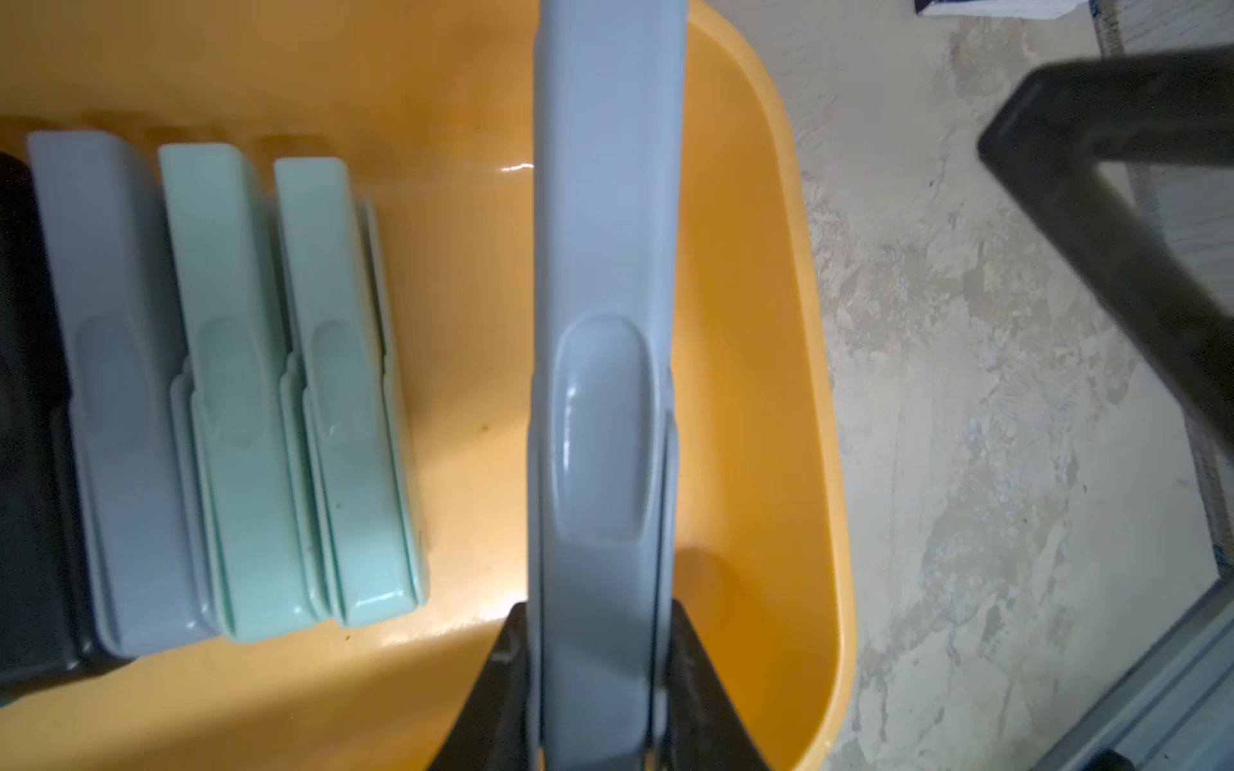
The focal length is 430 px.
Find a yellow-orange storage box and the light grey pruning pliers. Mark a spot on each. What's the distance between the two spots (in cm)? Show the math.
Yellow-orange storage box: pixel (754, 333), depth ≈ 17.3 cm
Light grey pruning pliers: pixel (607, 301), depth ≈ 6.3 cm
Gap across the image ≈ 6.0 cm
Depth gap = 17.3 - 6.3 = 11.0 cm
Distance = sqrt(gap across the image^2 + depth gap^2) = sqrt(6.0^2 + 11.0^2) = 12.5 cm
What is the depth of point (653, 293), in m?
0.063
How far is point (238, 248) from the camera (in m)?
0.123
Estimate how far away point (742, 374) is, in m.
0.181
